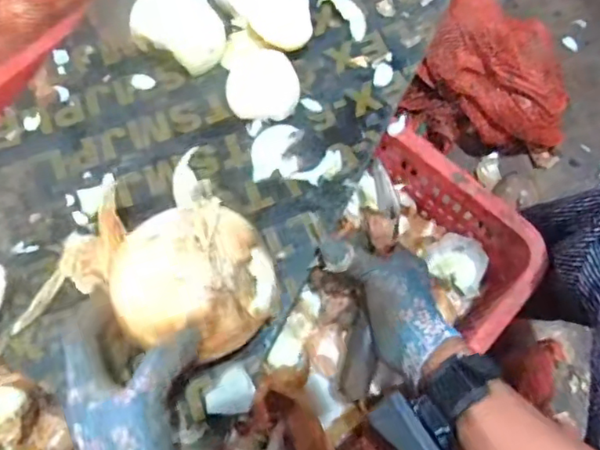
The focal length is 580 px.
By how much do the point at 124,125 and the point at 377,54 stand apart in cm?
25.5

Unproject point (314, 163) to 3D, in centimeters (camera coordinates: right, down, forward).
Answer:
(1.5, -5.9, 54.0)

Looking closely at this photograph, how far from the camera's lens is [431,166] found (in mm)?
552

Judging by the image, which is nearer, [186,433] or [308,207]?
[186,433]

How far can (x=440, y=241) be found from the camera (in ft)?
2.076

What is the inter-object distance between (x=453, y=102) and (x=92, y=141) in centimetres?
49.0

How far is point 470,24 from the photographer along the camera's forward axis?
0.787 metres

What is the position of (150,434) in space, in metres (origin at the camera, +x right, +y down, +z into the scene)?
(-0.090, 0.126, 0.362)

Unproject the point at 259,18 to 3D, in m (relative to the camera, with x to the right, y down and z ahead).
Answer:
(-0.038, -0.203, 0.563)

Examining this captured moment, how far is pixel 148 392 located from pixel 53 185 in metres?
0.261

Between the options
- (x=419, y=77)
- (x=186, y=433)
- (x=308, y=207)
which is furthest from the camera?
(x=419, y=77)

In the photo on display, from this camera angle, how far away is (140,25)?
554mm

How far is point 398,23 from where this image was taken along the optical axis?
1.896ft

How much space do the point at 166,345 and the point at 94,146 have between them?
251mm

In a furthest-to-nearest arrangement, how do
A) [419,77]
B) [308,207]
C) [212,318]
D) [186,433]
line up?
1. [419,77]
2. [308,207]
3. [186,433]
4. [212,318]

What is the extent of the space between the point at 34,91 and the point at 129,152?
0.379 feet

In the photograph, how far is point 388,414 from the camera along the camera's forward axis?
425 millimetres

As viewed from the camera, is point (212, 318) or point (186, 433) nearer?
point (212, 318)

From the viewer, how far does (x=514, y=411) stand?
0.387 metres

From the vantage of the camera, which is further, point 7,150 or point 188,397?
point 7,150

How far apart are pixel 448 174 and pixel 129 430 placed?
0.351 meters

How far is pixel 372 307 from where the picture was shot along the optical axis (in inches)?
18.23

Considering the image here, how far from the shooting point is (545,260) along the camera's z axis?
20.02 inches
